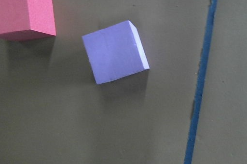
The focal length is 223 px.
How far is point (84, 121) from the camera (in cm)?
32.5
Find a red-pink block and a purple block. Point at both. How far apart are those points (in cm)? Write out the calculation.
Red-pink block: pixel (21, 10), depth ≈ 27.1 cm
Purple block: pixel (116, 51), depth ≈ 25.9 cm
Gap in the image plane ≈ 12.7 cm
Depth gap = 27.1 − 25.9 = 1.2 cm
Total distance = √(gap in the image plane² + depth gap²) = √(12.7² + 1.2²) = 12.8 cm
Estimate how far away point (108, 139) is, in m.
0.321
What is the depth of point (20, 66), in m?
0.335
